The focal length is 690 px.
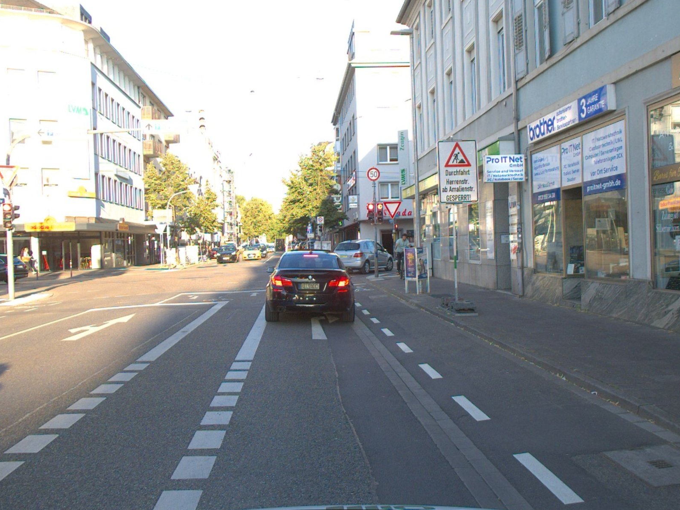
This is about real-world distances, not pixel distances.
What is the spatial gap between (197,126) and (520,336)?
18776 millimetres

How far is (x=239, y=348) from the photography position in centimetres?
1067

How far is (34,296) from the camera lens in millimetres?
25311

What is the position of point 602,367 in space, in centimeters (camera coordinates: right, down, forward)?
(288, 118, 754)

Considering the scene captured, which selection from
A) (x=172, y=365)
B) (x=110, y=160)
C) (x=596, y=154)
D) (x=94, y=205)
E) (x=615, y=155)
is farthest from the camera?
(x=110, y=160)

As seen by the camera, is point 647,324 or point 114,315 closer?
point 647,324

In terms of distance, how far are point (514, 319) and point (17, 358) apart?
8.18 meters

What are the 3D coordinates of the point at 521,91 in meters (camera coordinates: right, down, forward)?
(4.37, -3.76, 16.50)

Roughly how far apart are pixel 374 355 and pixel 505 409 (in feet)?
12.3

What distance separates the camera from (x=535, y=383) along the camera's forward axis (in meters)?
7.35

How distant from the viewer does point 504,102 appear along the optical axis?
58.4 feet

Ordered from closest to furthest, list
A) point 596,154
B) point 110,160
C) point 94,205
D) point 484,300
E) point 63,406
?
point 63,406 → point 596,154 → point 484,300 → point 94,205 → point 110,160

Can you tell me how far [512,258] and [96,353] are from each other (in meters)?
10.9

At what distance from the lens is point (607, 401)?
6359mm

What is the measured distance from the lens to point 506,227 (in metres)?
18.9

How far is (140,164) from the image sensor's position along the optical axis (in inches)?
2520

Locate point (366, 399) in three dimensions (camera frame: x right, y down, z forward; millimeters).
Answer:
(283, 1441, 7206)

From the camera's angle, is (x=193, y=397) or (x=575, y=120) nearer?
(x=193, y=397)

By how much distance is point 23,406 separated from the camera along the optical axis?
22.2ft

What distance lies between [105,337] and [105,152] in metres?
43.0

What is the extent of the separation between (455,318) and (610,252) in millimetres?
3842

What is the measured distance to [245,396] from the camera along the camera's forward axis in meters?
7.22
